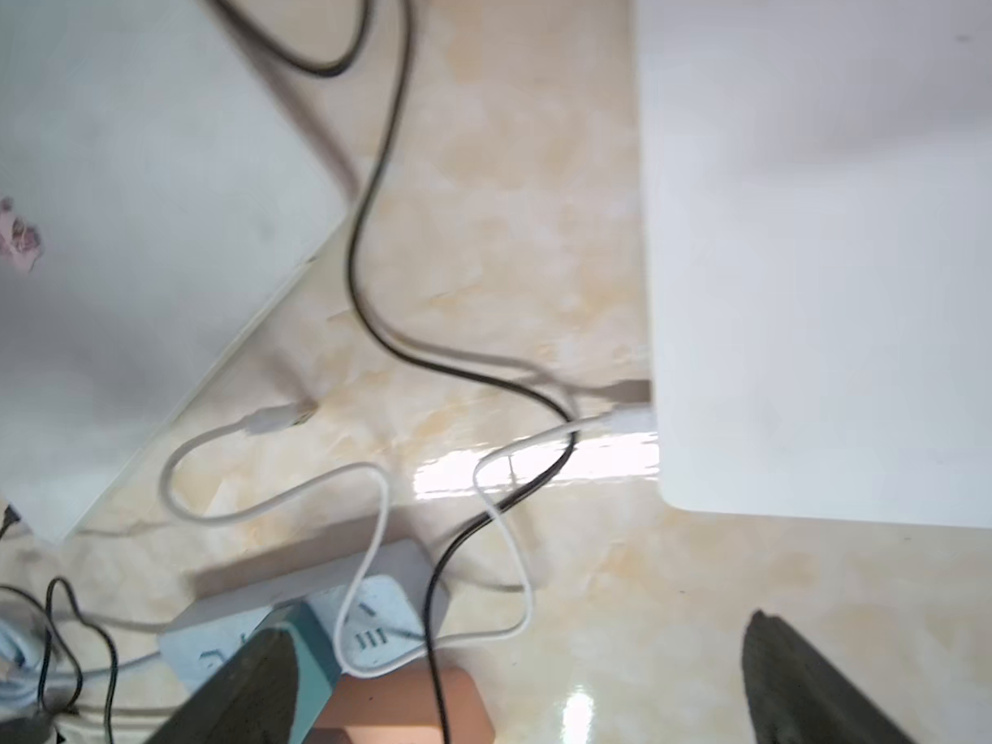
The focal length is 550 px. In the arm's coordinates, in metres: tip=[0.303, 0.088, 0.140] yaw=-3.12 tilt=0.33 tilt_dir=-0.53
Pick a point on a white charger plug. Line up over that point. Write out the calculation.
White charger plug: pixel (628, 415)
Going straight down, the gripper lands at: (615, 389)
Error right in the picture ≈ 0.005 m
Error up in the picture ≈ -0.009 m
Picture right, in the arm's axes = (cos(yaw), sin(yaw)) = (cos(-3.12), sin(-3.12)) = (-1.000, -0.022)
Picture up, in the arm's axes = (-sin(yaw), cos(yaw)) = (0.022, -1.000)
Move = error right * picture right + error up * picture up = 0.005 * (-1.000, -0.022) + (-0.009) * (0.022, -1.000) = (-0.005, 0.009) m
Target = tip + move = (0.303, 0.088) + (-0.005, 0.009) = (0.298, 0.097) m
Length of the move = sqrt((-0.005)^2 + 0.009^2) = 0.010 m
Lined up before moving (within 0.02 m)? 0.010 < 0.02, so yes
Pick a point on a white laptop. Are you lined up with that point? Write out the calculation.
White laptop: pixel (937, 215)
Going straight down, the gripper lands at: (615, 389)
Error right in the picture ≈ 0.092 m
Error up in the picture ≈ 0.066 m
Picture right, in the arm's axes = (cos(yaw), sin(yaw)) = (cos(-3.12), sin(-3.12)) = (-1.000, -0.022)
Picture up, in the arm's axes = (-sin(yaw), cos(yaw)) = (0.022, -1.000)
Move = error right * picture right + error up * picture up = 0.092 * (-1.000, -0.022) + 0.066 * (0.022, -1.000) = (-0.091, -0.068) m
Target = tip + move = (0.303, 0.088) + (-0.091, -0.068) = (0.212, 0.020) m
Length of the move = sqrt((-0.091)^2 + (-0.068)^2) = 0.114 m
Lined up (within 0.02 m)? 0.114 >= 0.02, so no
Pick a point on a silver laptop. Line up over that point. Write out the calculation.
Silver laptop: pixel (49, 171)
Going straight down, the gripper lands at: (615, 389)
Error right in the picture ≈ -0.251 m
Error up in the picture ≈ 0.077 m
Picture right, in the arm's axes = (cos(yaw), sin(yaw)) = (cos(-3.12), sin(-3.12)) = (-1.000, -0.022)
Picture up, in the arm's axes = (-sin(yaw), cos(yaw)) = (0.022, -1.000)
Move = error right * picture right + error up * picture up = -0.251 * (-1.000, -0.022) + 0.077 * (0.022, -1.000) = (0.253, -0.071) m
Target = tip + move = (0.303, 0.088) + (0.253, -0.071) = (0.556, 0.017) m
Length of the move = sqrt(0.253^2 + (-0.071)^2) = 0.263 m
Lined up before moving (within 0.02 m)? 0.263 >= 0.02, so no
